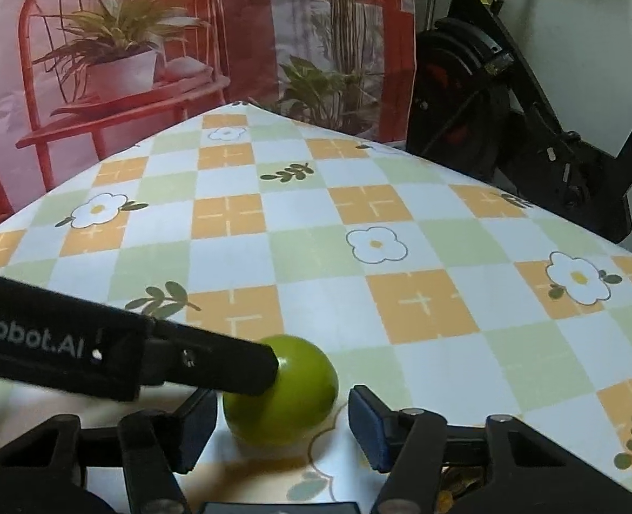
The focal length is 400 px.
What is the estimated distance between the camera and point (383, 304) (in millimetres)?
232

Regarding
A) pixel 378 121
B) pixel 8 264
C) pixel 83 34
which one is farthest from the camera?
pixel 378 121

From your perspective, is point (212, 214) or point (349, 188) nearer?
point (212, 214)

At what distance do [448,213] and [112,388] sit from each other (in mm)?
282

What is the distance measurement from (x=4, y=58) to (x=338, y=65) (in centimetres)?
73.6

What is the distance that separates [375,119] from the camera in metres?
1.03

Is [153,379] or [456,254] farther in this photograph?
[456,254]

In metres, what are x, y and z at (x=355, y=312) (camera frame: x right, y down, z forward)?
(0.023, 0.031, 0.227)

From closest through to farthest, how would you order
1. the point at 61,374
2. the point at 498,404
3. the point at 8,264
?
1. the point at 61,374
2. the point at 498,404
3. the point at 8,264

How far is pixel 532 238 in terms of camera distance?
0.29 meters

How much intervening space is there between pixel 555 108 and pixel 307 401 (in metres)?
1.24

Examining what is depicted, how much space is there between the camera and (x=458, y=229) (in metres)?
0.29

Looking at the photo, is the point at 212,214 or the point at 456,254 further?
the point at 212,214

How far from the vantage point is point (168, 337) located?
9.2 centimetres

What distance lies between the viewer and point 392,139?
1101 millimetres

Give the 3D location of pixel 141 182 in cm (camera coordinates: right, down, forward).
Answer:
(-16.3, -7.4, 35.3)

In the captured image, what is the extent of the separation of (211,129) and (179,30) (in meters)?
0.41

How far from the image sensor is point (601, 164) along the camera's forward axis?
28.19 inches

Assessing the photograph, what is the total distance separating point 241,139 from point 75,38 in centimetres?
49.8

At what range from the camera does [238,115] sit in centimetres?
48.5

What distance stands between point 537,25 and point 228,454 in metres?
1.33

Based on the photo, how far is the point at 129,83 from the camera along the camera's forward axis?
69.6 centimetres

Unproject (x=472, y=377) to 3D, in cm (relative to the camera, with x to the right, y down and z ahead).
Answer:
(8.3, 6.0, 19.2)
